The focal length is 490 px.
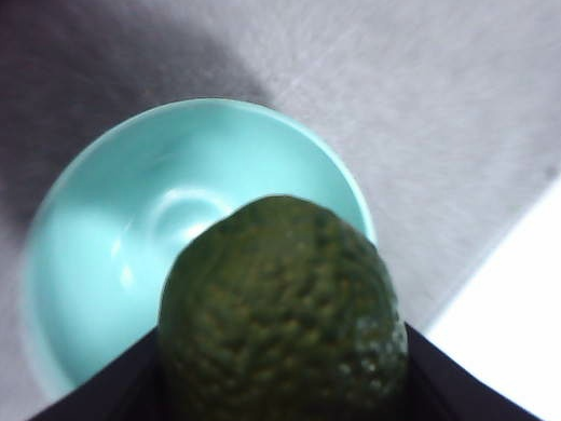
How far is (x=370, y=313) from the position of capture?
84 mm

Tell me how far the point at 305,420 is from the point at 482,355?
0.244m

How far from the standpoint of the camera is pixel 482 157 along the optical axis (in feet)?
0.882

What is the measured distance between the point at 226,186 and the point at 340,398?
0.143 metres

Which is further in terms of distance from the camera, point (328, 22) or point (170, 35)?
point (328, 22)

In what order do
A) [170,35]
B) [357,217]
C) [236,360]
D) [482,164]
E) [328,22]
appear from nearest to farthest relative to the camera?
[236,360] < [357,217] < [170,35] < [328,22] < [482,164]

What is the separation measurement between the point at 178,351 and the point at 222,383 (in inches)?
0.45

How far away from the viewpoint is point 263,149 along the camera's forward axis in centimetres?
19.1

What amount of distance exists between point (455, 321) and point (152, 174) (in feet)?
0.613

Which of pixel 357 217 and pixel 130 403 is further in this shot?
pixel 357 217

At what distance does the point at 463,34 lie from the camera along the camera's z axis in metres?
0.256

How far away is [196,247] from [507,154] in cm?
23.2

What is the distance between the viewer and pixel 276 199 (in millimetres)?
97

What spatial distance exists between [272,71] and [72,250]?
0.117 m

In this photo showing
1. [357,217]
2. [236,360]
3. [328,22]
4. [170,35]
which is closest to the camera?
[236,360]

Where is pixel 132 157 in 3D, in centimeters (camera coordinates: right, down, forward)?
(-5.4, -2.0, 18.0)

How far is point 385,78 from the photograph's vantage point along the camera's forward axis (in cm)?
24.5

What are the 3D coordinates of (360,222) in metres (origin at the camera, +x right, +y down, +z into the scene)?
(0.031, 0.005, 0.191)

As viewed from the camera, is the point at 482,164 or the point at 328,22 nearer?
the point at 328,22

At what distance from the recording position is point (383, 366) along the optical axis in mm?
83

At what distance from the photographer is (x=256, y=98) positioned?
0.225 meters

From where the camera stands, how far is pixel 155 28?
20.9cm

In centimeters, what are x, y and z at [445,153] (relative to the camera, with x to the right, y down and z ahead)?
(8.8, -3.0, 26.1)
